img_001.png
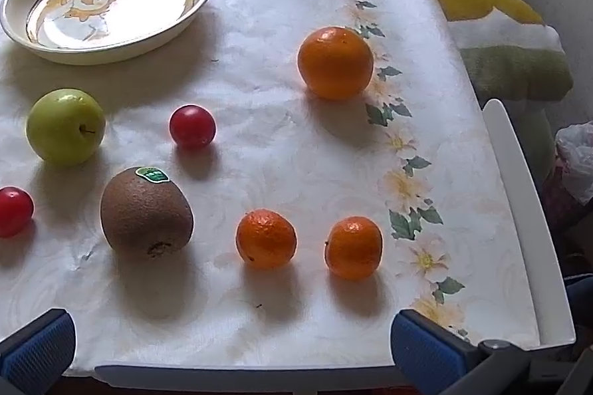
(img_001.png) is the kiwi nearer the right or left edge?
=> Left.
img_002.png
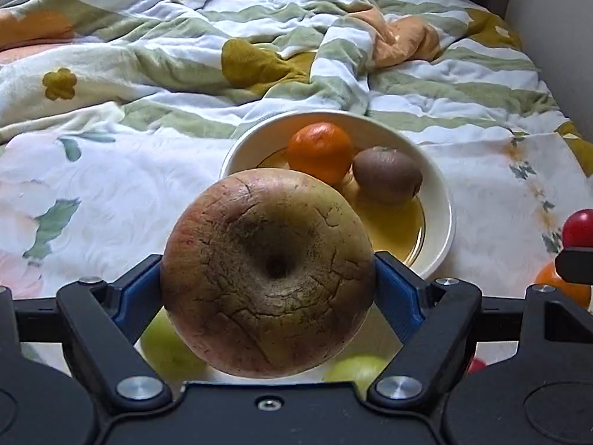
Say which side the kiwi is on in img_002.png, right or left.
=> Right.
